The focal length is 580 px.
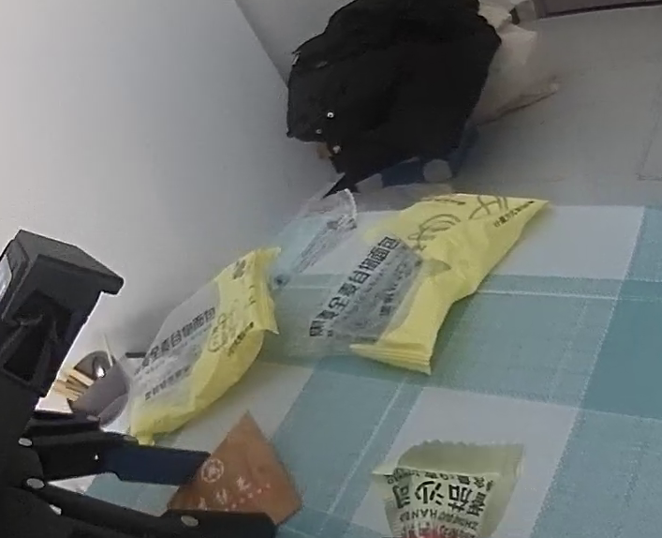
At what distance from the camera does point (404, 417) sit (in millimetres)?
247

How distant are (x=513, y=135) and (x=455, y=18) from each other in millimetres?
363

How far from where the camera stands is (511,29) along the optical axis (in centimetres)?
140.0

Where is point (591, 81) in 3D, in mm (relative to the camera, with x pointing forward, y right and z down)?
(1486, 705, -577)

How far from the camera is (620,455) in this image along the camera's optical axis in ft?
0.581

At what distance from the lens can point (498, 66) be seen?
135.8cm

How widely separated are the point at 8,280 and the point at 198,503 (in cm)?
15.4

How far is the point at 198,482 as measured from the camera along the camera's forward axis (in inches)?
10.62

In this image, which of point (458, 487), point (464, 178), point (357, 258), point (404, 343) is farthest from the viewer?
point (464, 178)

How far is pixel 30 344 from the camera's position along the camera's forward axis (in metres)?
0.155

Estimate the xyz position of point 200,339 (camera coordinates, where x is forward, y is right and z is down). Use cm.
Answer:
(36.1, -8.3, 4.2)

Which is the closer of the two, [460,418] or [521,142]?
[460,418]

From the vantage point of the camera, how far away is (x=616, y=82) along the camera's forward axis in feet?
4.661

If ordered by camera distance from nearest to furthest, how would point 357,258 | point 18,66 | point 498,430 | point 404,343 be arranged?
1. point 498,430
2. point 404,343
3. point 357,258
4. point 18,66

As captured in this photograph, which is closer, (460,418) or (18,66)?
(460,418)

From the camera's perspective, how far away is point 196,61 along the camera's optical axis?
1.180 m

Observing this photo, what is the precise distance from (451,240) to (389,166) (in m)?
0.949

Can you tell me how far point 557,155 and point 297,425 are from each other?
1.130 meters

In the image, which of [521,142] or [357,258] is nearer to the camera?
[357,258]

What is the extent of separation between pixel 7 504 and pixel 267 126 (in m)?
1.224

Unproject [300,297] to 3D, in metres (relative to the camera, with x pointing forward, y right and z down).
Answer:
(0.372, -0.020, 0.018)

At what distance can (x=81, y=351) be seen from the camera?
100.0 centimetres

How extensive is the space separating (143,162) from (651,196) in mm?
970
